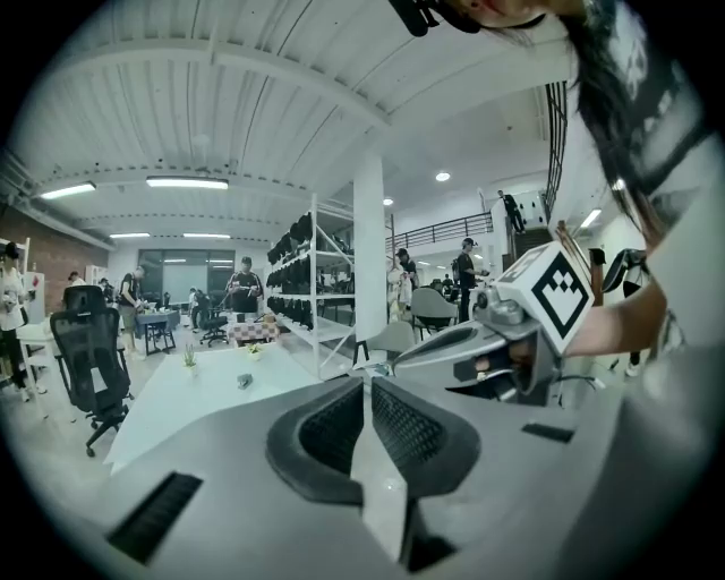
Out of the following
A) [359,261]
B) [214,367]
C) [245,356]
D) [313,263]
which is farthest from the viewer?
[359,261]

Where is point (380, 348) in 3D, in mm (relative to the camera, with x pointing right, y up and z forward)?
(149, -506, 1483)

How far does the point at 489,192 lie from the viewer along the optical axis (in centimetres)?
555.9

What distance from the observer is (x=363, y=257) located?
1.73 metres

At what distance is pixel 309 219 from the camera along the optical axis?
150.1cm

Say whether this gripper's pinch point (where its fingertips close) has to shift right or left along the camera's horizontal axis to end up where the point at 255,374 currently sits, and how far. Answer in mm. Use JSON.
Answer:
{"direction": "left", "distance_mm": 433}

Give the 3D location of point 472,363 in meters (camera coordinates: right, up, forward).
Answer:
(0.091, -0.059, 0.122)

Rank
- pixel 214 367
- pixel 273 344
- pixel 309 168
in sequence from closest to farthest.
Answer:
pixel 214 367 < pixel 273 344 < pixel 309 168

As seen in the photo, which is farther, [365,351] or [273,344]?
[365,351]

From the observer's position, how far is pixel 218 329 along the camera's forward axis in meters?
3.19

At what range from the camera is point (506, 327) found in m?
0.12

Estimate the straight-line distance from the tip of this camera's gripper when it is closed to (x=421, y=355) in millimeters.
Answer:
68

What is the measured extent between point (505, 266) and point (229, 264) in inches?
286.39

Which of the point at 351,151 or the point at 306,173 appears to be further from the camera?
the point at 306,173

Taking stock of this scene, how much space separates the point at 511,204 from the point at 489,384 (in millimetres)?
7346

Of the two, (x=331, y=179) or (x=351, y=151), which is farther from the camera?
(x=331, y=179)

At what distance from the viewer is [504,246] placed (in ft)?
8.42

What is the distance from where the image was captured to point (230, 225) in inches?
153.55

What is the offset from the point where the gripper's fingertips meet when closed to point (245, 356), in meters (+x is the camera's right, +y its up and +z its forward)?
(-0.606, -0.273, 0.626)

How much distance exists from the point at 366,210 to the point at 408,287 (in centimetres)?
97.7

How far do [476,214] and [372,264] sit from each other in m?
6.87

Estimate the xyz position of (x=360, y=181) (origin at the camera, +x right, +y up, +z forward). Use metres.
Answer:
(-0.030, 1.237, 1.721)

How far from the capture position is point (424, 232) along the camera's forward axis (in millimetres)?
7237

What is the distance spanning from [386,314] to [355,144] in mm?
2186

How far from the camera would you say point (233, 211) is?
3.22 metres

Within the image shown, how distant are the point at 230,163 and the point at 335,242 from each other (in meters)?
2.11

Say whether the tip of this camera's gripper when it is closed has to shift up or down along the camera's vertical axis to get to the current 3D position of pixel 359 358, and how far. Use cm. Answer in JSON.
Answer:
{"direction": "down", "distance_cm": 57.7}
